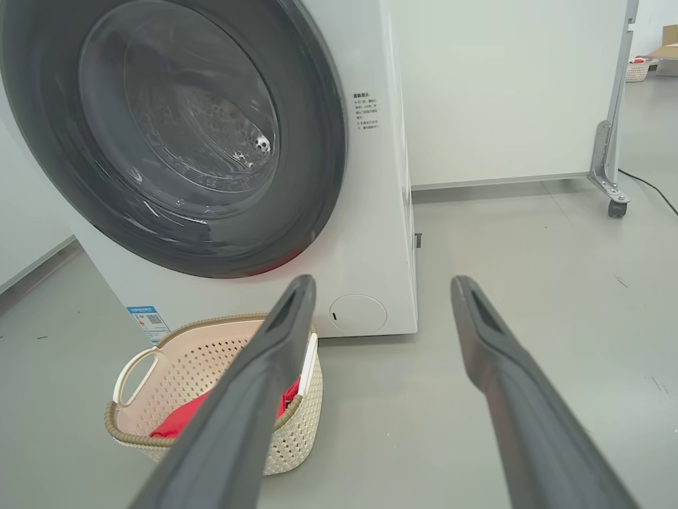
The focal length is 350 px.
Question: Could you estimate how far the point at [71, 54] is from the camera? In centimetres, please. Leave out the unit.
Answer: 44.7

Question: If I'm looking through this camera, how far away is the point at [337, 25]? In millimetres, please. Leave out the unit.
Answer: 378

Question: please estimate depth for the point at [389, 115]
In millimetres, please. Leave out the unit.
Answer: 423

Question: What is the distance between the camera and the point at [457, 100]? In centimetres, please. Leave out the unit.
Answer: 91.7

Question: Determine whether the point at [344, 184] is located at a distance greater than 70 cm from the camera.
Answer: No.

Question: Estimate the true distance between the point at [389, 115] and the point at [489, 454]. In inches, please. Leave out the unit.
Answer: 18.6

